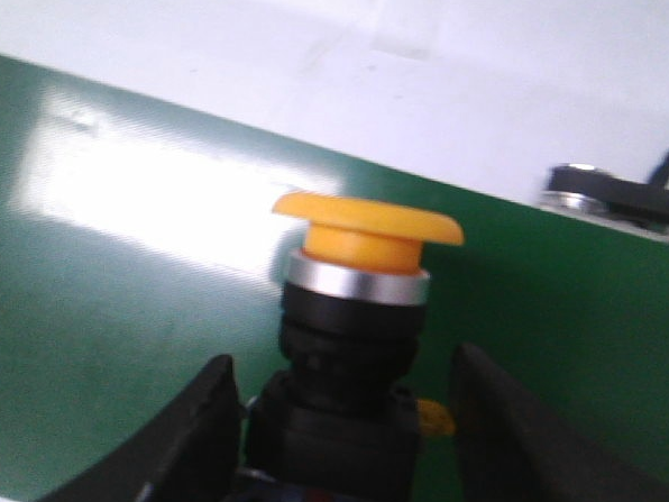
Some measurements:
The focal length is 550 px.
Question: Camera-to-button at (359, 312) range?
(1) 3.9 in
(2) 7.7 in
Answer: 1

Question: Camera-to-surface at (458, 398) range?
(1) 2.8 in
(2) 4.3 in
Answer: 2

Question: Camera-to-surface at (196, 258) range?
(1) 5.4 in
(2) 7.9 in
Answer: 2

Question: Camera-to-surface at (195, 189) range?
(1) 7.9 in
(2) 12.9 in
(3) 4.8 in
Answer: 1

